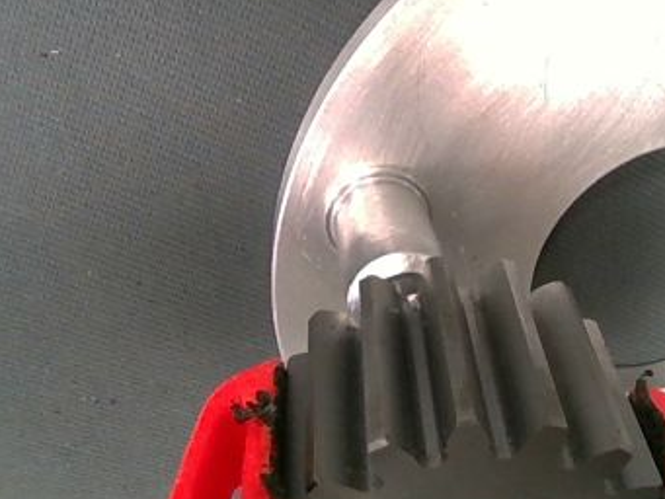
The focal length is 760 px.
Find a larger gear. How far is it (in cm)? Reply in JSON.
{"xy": [472, 476], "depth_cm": 7.5}
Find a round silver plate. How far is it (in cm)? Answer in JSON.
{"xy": [654, 2], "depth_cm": 11.4}
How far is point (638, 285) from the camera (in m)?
0.148
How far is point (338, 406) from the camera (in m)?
0.080
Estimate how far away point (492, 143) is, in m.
0.121
